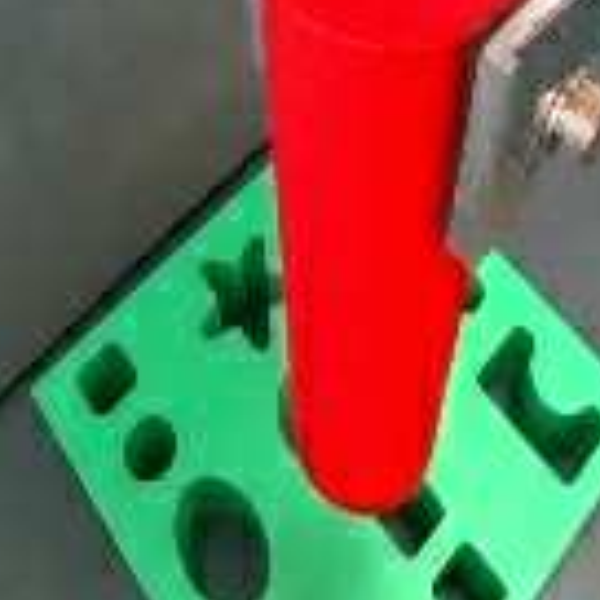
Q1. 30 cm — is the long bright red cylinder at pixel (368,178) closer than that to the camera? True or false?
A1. True.

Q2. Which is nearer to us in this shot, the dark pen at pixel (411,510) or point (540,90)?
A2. Not in frame.

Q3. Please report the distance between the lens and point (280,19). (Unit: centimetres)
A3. 12.3 cm.

